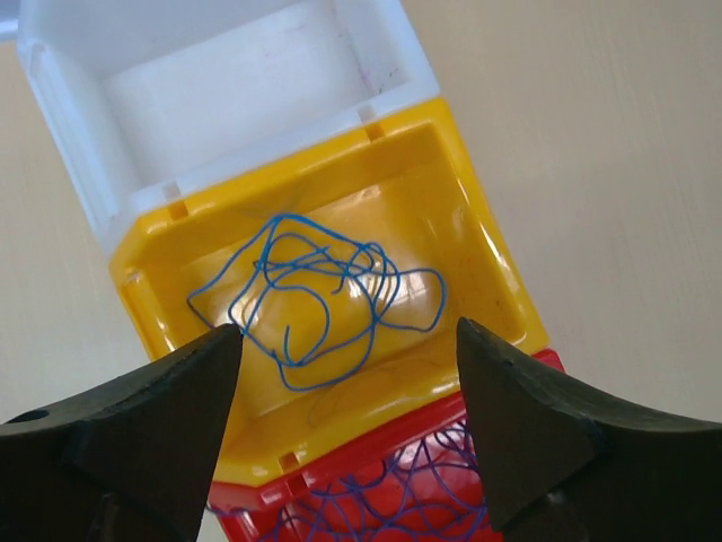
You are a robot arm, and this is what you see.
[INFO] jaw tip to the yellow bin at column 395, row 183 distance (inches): 5.3
